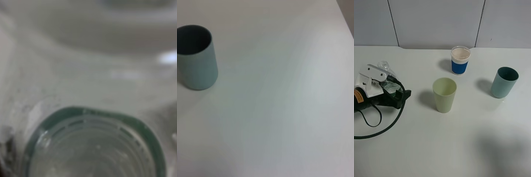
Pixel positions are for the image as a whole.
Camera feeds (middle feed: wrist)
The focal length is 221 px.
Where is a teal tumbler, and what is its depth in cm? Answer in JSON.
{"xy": [192, 57], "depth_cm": 31.1}
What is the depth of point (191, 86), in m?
0.39
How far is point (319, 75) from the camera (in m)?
0.43
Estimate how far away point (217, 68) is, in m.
0.43
